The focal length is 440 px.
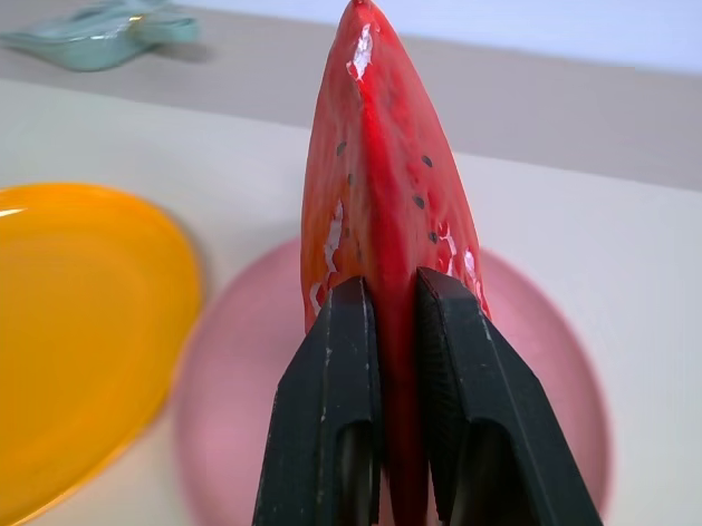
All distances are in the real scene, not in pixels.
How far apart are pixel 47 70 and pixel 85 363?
32.6cm

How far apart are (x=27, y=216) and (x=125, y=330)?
11.3 cm

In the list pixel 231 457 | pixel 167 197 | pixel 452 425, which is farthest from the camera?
pixel 167 197

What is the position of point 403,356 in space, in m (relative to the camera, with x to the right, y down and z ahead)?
(0.009, 0.016, 0.077)

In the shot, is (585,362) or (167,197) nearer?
(585,362)

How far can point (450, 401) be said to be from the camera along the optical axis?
0.208ft

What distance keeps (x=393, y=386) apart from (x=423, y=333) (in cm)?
1.0

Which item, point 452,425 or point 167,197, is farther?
point 167,197

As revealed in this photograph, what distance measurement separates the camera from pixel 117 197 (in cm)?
28.3

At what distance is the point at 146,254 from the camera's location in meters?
0.26

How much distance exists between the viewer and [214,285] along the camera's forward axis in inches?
10.06

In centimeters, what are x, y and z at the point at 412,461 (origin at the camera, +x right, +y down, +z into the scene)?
(1.0, 3.3, 7.2)

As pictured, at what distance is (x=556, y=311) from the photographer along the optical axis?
23.6 cm

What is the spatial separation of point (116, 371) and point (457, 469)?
0.689ft

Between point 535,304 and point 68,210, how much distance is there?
29.0cm

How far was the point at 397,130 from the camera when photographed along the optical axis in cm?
9.8

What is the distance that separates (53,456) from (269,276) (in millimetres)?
130

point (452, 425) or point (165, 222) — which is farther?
point (165, 222)

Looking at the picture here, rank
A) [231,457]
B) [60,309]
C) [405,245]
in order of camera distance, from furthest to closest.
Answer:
[60,309] > [231,457] > [405,245]

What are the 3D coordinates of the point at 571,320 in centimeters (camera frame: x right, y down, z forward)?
(13.0, 3.4, 25.9)

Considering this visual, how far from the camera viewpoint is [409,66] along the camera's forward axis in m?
0.11

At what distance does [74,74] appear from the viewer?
1.314 feet

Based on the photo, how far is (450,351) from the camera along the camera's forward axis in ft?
0.22
